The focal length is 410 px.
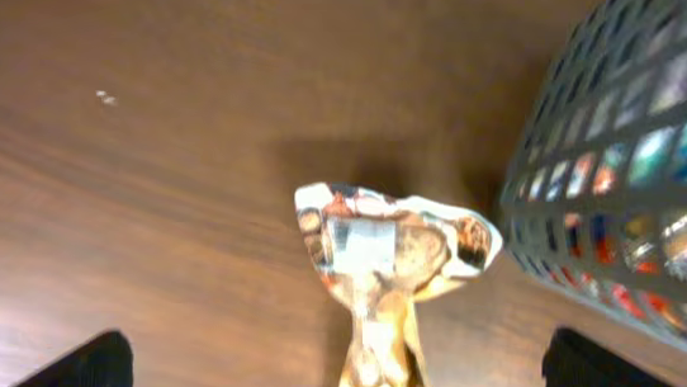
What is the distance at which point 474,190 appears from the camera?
0.344m

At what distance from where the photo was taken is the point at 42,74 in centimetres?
31.7

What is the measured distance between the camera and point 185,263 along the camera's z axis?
317mm

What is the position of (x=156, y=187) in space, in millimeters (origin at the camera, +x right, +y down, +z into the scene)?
(-142, -5, 319)

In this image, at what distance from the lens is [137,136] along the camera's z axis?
0.321m

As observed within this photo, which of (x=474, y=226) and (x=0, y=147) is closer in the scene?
(x=474, y=226)

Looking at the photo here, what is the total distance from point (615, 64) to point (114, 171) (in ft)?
1.121

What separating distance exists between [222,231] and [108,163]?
98 mm

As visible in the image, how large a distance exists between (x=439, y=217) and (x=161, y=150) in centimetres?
21.4

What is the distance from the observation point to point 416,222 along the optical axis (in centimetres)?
27.8

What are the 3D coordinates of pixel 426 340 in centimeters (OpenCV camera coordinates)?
(6.9, 12.1, 33.2)

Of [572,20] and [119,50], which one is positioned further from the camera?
[572,20]

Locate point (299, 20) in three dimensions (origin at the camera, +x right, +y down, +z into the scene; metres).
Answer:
(-0.035, -0.140, 0.340)

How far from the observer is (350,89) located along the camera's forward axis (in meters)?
0.340

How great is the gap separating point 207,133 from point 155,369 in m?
0.183

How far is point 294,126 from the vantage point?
0.333m

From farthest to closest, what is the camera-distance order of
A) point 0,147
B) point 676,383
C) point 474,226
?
point 676,383
point 0,147
point 474,226

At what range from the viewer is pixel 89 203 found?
1.030ft

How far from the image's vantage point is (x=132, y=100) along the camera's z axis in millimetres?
322

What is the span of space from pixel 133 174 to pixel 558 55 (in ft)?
1.179

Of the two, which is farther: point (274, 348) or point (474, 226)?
point (274, 348)

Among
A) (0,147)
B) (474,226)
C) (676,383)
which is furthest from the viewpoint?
(676,383)

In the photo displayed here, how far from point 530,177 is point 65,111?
345mm
